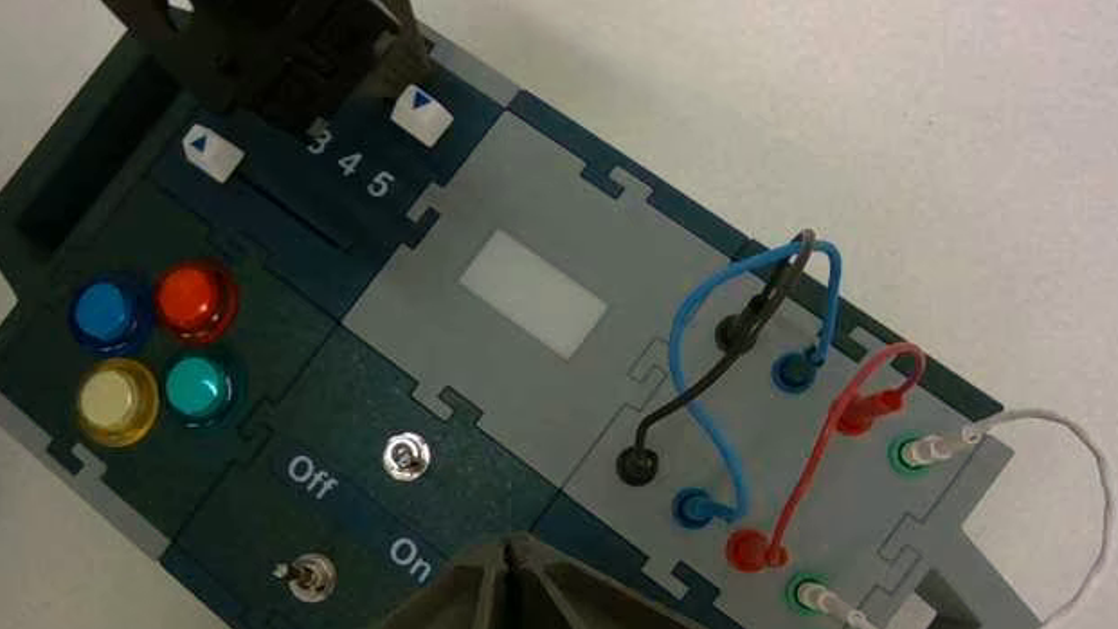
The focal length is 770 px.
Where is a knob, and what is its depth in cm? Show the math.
Position in the image: (422, 114)
Edges: (399, 98), (444, 134)
Size in pixels = sqrt((444 - 399)^2 + (134 - 98)^2) = 58 px
Actual size ≈ 2.1 cm
Distance = focal length * actual size / size in pixels = 770 * 2.1 / 58 = 27.9 cm
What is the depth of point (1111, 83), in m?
0.341
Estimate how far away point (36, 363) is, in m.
0.289
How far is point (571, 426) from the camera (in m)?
0.263
